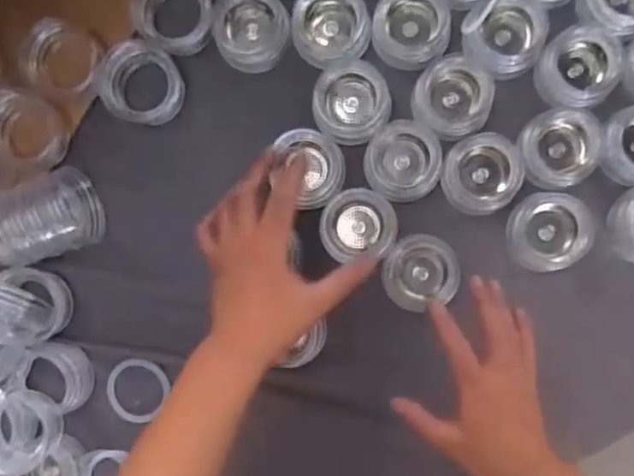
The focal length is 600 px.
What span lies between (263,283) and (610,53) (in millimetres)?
335

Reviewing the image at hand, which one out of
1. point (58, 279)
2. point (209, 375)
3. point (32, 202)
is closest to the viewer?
point (209, 375)

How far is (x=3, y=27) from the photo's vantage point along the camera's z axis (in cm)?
53.2

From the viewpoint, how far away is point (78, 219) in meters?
0.521

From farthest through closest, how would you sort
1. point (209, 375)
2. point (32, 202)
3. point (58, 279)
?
point (58, 279) > point (32, 202) > point (209, 375)

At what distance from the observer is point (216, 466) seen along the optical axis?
0.366m

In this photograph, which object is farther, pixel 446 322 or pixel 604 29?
pixel 604 29

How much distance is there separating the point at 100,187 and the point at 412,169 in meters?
0.275

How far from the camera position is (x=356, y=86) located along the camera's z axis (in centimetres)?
50.5

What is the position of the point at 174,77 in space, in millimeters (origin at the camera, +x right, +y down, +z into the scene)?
(-119, -134, 527)

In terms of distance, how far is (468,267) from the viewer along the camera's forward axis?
511 millimetres

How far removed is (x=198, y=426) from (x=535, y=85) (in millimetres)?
378

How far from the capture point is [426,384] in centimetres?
50.9

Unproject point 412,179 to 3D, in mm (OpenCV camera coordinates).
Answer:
(82, -48, 510)

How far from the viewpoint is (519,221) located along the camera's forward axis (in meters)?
0.500

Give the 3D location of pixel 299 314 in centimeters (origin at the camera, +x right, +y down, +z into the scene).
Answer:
(-1.2, 5.3, 40.5)

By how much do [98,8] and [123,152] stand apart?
0.120 m

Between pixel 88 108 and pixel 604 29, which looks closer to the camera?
pixel 604 29

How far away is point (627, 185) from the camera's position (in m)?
0.490

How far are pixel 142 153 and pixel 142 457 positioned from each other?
0.985ft

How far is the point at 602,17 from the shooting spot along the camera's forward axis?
49.0cm

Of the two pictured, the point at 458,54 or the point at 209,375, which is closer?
the point at 209,375

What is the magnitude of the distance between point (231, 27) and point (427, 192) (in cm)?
21.4
